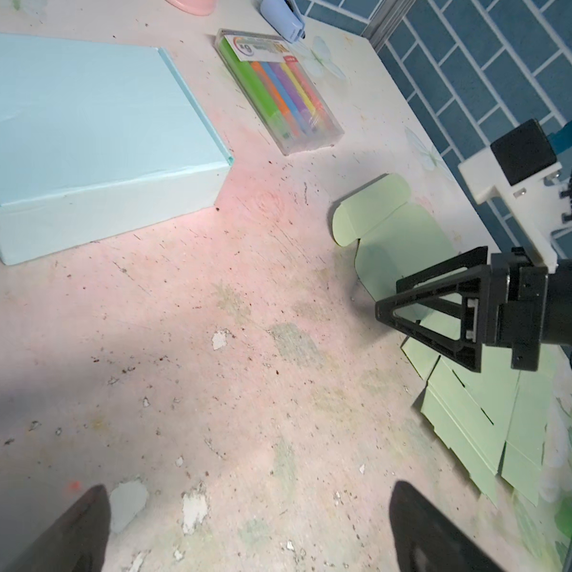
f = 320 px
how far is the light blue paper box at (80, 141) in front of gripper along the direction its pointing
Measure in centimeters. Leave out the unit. 13.9
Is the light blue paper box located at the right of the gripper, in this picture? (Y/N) N.
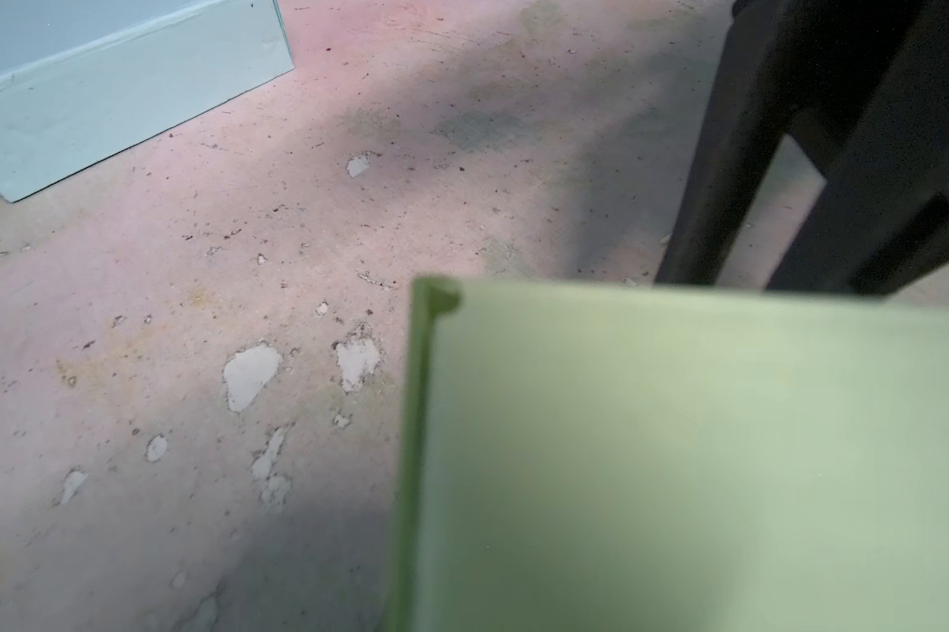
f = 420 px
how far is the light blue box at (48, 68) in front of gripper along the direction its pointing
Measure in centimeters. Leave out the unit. 13.6
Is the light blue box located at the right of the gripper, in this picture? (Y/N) N.
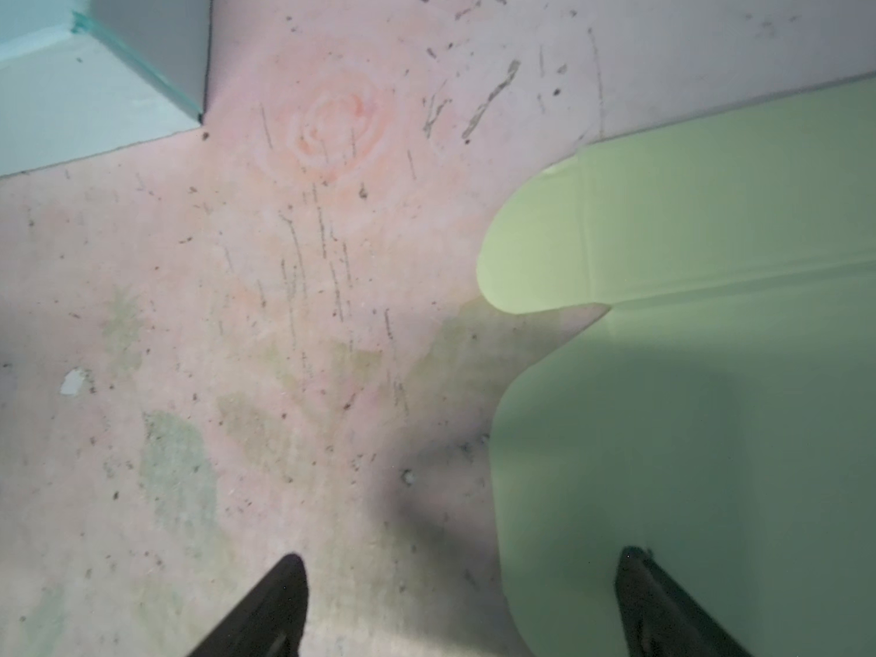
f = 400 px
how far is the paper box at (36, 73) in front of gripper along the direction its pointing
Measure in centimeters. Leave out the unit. 9.3
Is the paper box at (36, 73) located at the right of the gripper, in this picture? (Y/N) N.
